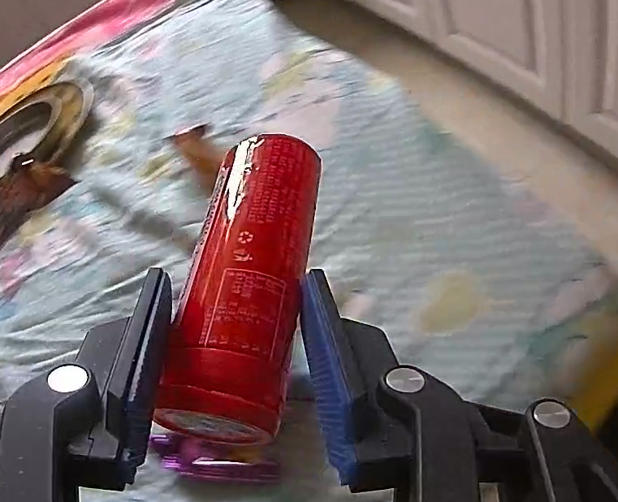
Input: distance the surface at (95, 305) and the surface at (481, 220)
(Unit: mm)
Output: Just about 235 mm.
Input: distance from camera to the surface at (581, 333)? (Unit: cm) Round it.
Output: Its depth is about 21 cm.
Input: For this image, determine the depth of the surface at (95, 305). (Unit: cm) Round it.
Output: 30 cm.
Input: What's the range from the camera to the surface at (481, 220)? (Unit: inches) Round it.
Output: 10 in.
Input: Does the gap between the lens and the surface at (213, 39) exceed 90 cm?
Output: No.
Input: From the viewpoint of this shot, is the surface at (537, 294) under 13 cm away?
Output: No.
